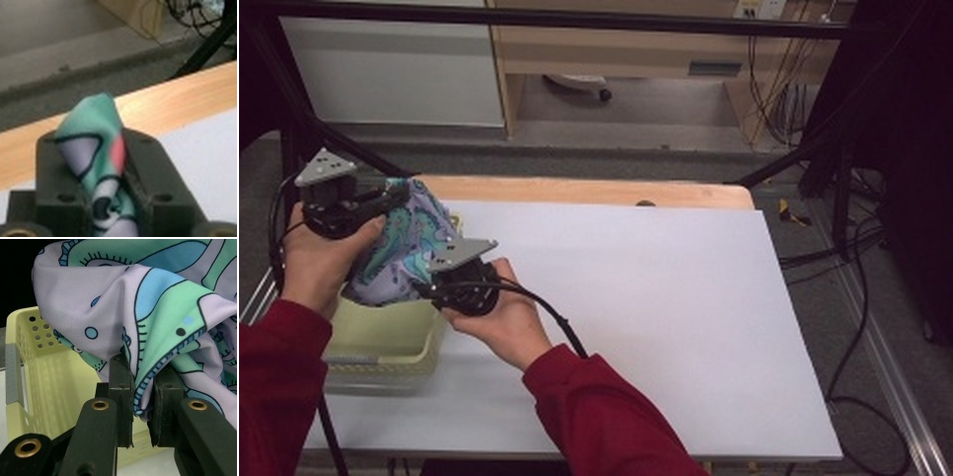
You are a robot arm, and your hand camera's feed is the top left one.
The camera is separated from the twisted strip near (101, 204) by 9cm.
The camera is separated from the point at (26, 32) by 182cm.
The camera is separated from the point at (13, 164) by 45cm.
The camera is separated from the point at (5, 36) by 179cm.
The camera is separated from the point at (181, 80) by 60cm.
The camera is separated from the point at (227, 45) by 184cm.
